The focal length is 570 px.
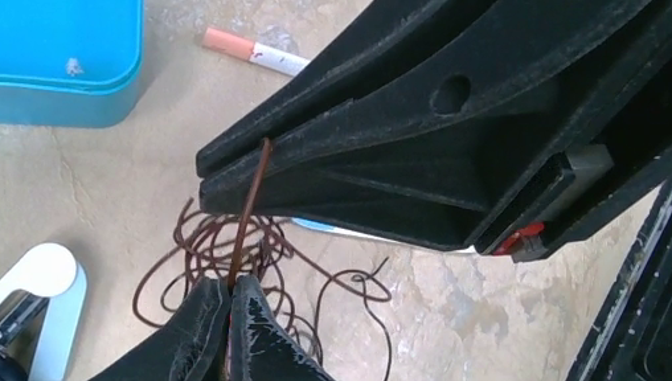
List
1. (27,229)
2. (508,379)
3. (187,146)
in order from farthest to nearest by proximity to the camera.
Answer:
1. (508,379)
2. (187,146)
3. (27,229)

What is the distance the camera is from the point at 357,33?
141 mm

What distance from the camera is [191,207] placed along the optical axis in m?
0.315

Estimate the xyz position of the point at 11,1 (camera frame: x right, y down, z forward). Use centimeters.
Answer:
(-18.2, -10.6, 29.7)

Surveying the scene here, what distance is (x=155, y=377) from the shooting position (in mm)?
78

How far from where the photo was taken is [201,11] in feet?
1.119

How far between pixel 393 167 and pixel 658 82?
0.060 metres

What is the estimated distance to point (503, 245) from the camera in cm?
16.6

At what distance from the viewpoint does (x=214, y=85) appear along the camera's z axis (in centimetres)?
33.5

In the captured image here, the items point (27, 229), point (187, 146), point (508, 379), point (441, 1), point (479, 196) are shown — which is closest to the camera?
point (441, 1)

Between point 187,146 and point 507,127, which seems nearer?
point 507,127

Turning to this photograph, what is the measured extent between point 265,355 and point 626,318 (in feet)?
1.259

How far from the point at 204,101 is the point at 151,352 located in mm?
260

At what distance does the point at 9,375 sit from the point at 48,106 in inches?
5.05

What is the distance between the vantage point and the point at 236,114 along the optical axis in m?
0.336

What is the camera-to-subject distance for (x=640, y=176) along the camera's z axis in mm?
135

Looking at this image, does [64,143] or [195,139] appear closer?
[64,143]

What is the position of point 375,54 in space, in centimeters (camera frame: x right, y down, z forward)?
(0.9, -3.2, 13.6)

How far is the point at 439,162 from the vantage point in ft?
0.506

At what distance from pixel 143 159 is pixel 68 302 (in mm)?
90

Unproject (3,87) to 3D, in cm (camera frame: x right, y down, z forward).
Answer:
(-15.3, -4.7, 24.4)
